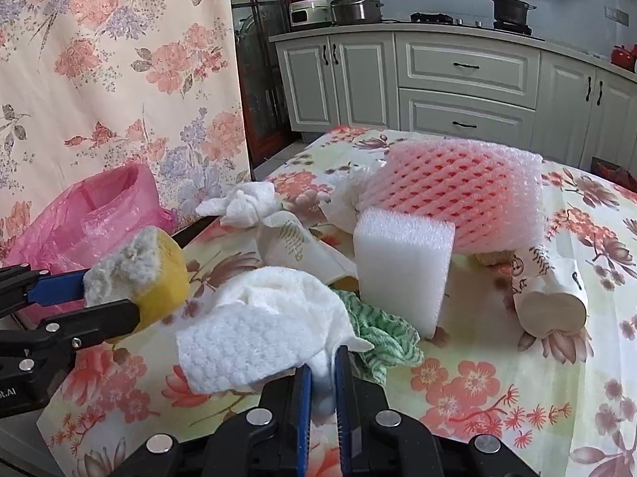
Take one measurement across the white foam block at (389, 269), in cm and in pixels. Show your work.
Real span ≈ 5.1 cm
Edges: (356, 263), (446, 281)
Apparent span = √((446 - 356)² + (281 - 263)²) = 92 px
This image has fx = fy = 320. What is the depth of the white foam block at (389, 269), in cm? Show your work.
Depth = focal length · real span / apparent span = 320 · 5.1 / 92 = 17.7 cm
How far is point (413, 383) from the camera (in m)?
0.188
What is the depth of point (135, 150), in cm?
48.5
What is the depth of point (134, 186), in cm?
28.7
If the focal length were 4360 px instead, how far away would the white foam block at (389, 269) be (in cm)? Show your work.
Depth = focal length · real span / apparent span = 4360 · 5.1 / 92 = 241.7 cm
